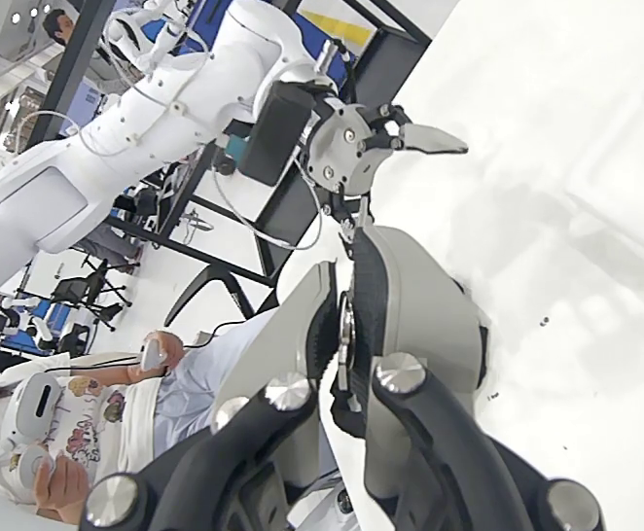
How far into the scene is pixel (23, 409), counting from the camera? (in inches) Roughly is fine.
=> About 33 in.
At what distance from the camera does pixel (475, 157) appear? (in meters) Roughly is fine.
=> About 0.55 m.
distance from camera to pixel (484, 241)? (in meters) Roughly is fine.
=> About 0.49 m.
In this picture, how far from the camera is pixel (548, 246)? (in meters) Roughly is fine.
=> About 0.42 m.
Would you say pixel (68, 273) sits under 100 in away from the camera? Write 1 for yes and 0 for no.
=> 0
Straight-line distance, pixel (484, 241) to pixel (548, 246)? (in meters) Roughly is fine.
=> About 0.08 m.
